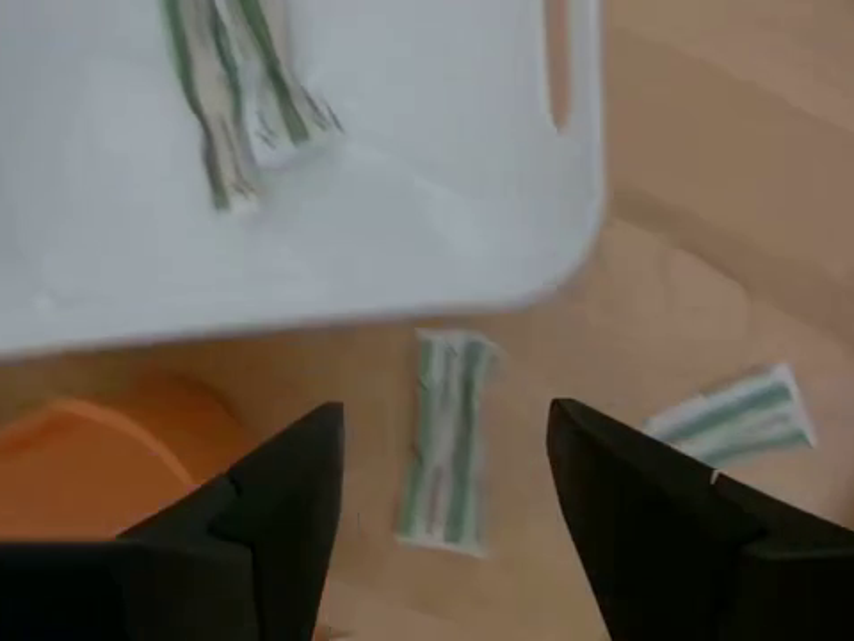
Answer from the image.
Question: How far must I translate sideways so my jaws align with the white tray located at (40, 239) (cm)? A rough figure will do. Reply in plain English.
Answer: The side offset from the fingertips to the white tray works out to 14 cm to the left.

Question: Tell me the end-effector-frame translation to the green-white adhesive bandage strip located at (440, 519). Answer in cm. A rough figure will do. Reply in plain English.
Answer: The fingertips will meet the green-white adhesive bandage strip located at (440, 519) after a gripper-frame move of 1 cm to the right, 10 cm down and 9 cm forward.

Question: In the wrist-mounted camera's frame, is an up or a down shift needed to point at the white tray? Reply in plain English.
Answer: In this camera frame, the fingers aim at the white tray once they move up.

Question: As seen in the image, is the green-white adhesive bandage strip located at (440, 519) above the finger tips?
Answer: No.

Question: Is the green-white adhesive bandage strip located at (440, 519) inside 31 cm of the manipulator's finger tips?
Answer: yes

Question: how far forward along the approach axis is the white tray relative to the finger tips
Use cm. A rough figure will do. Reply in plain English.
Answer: Along where the gripper points, the separation between its tips and the white tray is 11 cm.

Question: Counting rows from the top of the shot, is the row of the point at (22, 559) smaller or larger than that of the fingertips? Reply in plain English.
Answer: The row number is larger for the point at (22, 559).

